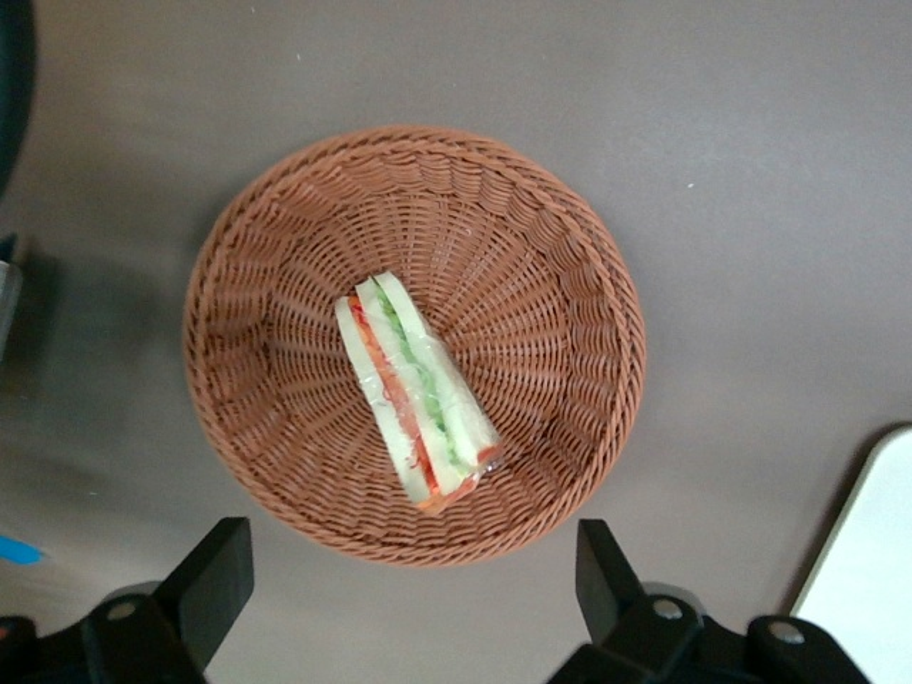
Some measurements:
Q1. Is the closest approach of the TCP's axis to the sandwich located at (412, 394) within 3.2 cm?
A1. Yes.

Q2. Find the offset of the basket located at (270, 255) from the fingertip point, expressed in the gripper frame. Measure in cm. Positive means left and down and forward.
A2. [+11.2, -7.9, +21.8]

